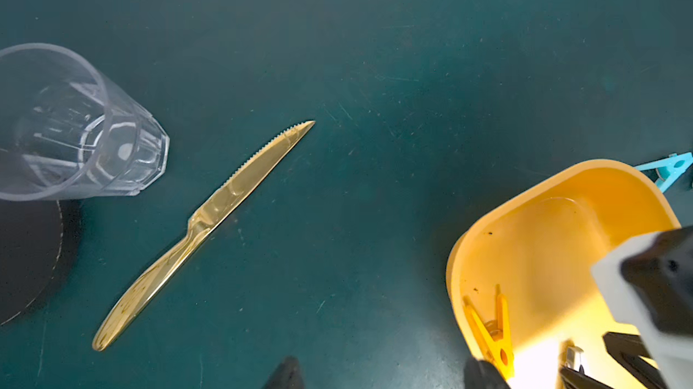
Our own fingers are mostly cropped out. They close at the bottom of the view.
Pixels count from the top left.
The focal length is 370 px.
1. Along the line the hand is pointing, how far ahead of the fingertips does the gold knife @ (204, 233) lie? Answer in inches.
approx. 6.8 inches
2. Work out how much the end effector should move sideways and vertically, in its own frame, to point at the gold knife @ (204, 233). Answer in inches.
left by 5.6 inches, down by 3.0 inches
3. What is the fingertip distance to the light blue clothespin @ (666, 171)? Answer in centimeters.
approx. 32.8 centimeters
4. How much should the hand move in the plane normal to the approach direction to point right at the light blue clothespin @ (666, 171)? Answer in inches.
right by 9.3 inches, down by 2.0 inches
